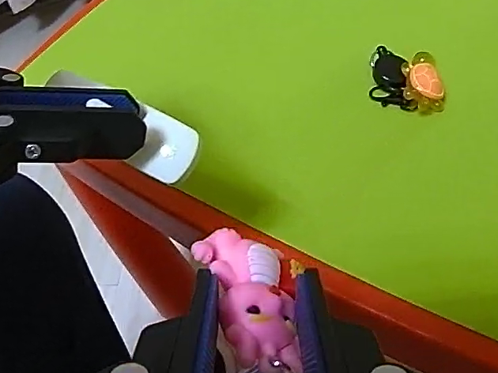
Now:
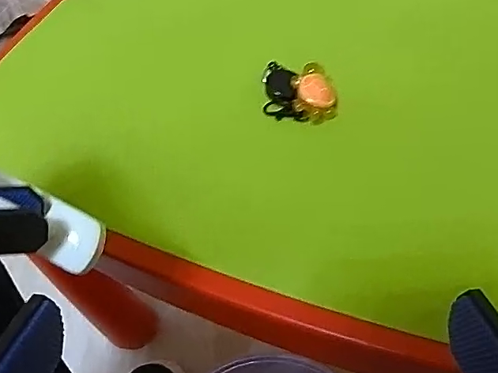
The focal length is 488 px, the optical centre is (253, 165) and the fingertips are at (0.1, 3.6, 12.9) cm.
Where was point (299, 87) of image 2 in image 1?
[410, 75]
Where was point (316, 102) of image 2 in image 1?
[426, 93]
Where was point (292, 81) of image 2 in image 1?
[402, 67]
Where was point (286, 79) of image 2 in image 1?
[395, 65]
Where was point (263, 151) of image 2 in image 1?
[365, 135]
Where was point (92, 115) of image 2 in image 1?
[184, 76]
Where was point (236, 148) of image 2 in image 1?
[337, 129]
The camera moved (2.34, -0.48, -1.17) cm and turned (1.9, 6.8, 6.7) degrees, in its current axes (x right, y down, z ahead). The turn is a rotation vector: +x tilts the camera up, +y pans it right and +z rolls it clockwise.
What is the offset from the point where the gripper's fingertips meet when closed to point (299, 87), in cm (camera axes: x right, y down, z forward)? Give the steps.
Match in image 1: (410, 75)
Lens distortion: too large to triangulate
Depth by eye ≈ 29.6 cm
Right of the camera = (x − centre x) × depth / focal length = (299 − 253) × 29.6 / 488 = 2.8 cm
Down from the camera = (y − centre y) × depth / focal length = (87 − 165) × 29.6 / 488 = -4.7 cm
Offset = (right, down, depth) − fingertips = (2.8, -4.7, 29.6) − (0.1, 3.6, 12.9) = (2.7, -8.3, 16.7) cm
If I closed now, would that point be between the fingertips? no
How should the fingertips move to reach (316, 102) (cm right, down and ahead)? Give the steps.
Match in image 1: (426, 93)
Lens distortion: too large to triangulate
Depth by eye ≈ 28.8 cm
Right of the camera = (x − centre x) × depth / focal length = (316 − 253) × 28.8 / 488 = 3.7 cm
Down from the camera = (y − centre y) × depth / focal length = (102 − 165) × 28.8 / 488 = -3.7 cm
Offset = (right, down, depth) − fingertips = (3.7, -3.7, 28.8) − (0.1, 3.6, 12.9) = (3.6, -7.3, 15.9) cm
If I closed now, would that point be between the fingertips? no
